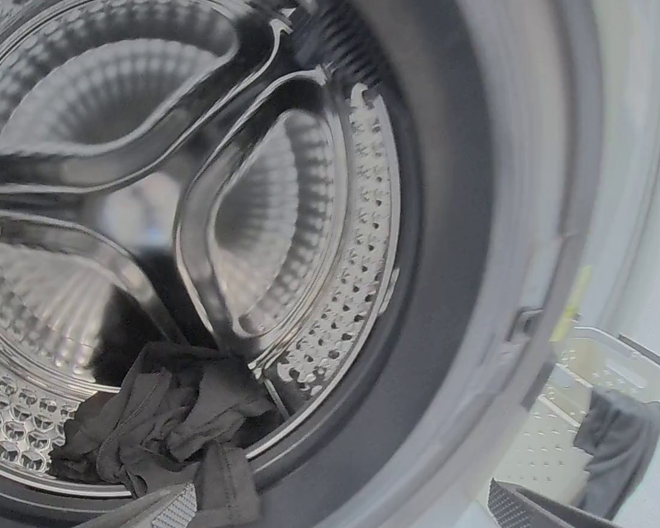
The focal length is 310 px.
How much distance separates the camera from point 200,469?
0.557ft

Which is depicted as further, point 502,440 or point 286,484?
point 502,440

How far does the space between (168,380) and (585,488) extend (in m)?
0.529

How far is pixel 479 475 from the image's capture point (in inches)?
9.00

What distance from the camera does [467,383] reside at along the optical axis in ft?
0.502

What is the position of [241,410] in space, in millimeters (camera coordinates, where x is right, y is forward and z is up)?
(-72, 225, -115)

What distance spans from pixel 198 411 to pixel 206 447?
32 mm

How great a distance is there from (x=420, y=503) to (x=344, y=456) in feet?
0.281

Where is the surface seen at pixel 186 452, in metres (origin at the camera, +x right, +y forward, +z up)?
(-0.104, 0.181, -0.129)

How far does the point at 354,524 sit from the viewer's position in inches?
6.01

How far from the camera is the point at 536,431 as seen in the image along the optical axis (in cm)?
39.6

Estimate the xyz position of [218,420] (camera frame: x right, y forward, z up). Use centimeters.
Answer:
(-8.8, 21.3, -11.9)

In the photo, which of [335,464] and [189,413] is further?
[189,413]

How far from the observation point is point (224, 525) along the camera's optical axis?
0.140 meters

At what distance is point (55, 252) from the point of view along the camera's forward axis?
0.895 feet

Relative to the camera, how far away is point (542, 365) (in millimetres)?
198

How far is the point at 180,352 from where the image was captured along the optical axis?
0.287 metres

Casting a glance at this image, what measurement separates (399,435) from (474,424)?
65 millimetres

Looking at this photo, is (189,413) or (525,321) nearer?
(525,321)

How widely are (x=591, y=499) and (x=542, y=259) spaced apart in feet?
1.269

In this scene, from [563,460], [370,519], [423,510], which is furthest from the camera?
[563,460]

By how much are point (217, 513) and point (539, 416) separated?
19.48 inches

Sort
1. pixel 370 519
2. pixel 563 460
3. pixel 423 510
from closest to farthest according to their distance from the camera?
1. pixel 370 519
2. pixel 423 510
3. pixel 563 460
